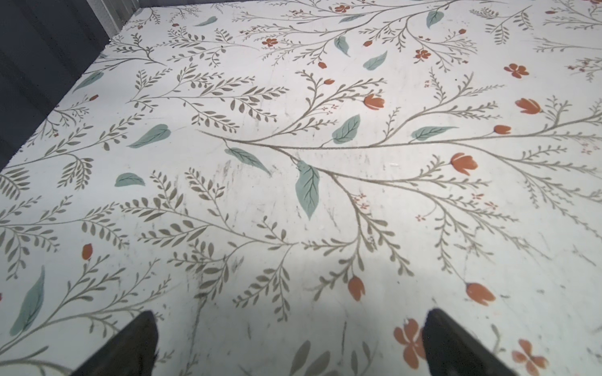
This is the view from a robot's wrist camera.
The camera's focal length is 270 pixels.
The floral tabletop located at (321, 117) — depth?
(A) 38.1 cm (B) 71.4 cm (C) 20.3 cm
C
How far back from the lens is point (448, 324)?
(A) 2.5 cm (B) 4.7 cm (C) 8.8 cm
C
The floral tabletop located at (321, 117) is how far from point (190, 101)?
(A) 2.2 cm (B) 3.8 cm (C) 11.2 cm (D) 6.5 cm
C
Find the depth of point (314, 224).
(A) 10.9 cm (B) 22.8 cm (C) 15.8 cm
C
